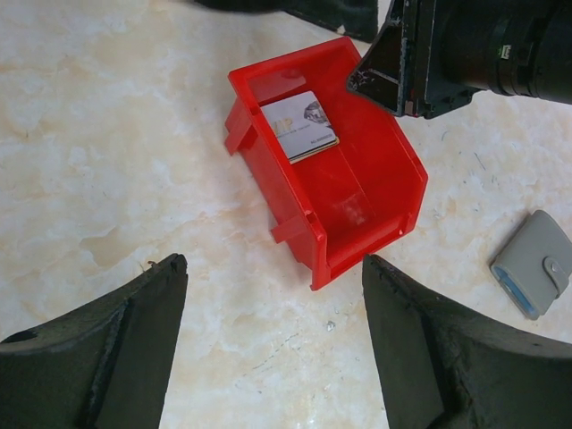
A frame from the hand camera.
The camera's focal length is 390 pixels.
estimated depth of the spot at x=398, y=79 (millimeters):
269
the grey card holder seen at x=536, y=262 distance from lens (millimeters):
429
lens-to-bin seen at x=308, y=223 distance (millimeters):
272
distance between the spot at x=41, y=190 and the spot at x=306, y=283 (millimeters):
231
